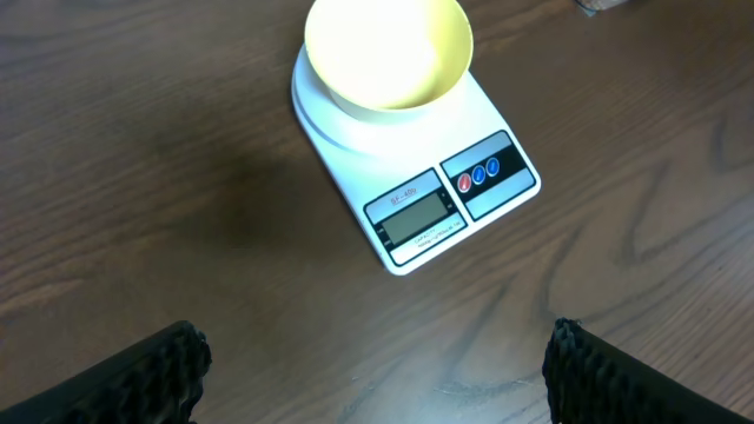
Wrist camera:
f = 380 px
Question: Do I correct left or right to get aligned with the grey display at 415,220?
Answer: Right, that's it.

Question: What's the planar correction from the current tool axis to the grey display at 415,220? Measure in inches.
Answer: The gripper should go 1.1 in right and 2.6 in down.

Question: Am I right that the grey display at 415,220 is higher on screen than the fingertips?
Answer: Yes.

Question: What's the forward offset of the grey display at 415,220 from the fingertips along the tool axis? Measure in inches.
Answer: 7.7 in in the pointing direction.

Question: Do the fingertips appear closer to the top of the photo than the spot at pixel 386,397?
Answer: Yes.

